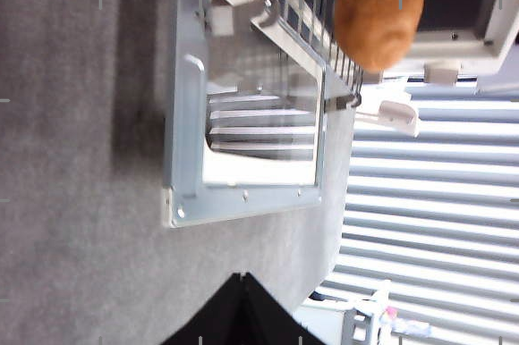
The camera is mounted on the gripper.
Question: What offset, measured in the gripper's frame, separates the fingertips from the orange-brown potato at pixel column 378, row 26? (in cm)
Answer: 8.7 centimetres to the right / 8.6 centimetres up / 18.1 centimetres forward.

